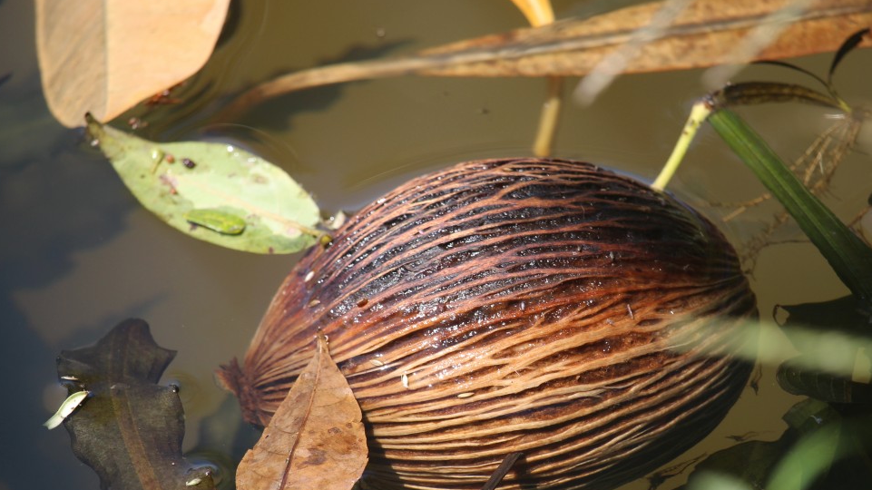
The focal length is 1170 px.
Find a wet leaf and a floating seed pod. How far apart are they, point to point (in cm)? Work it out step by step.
Wet leaf: at (213, 191), depth: about 23.6 cm
Floating seed pod: at (514, 333), depth: about 18.4 cm
Difference across the image: about 6.5 cm
Depth difference = 23.6 - 18.4 = 5.2 cm
Total distance = sqrt(difference across the image^2 + depth difference^2) = sqrt(6.5^2 + 5.2^2) = 8.3 cm
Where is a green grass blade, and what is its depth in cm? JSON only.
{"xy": [851, 268], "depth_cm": 20.8}
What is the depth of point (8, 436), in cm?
23.2
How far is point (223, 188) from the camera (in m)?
0.236
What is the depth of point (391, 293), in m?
0.189
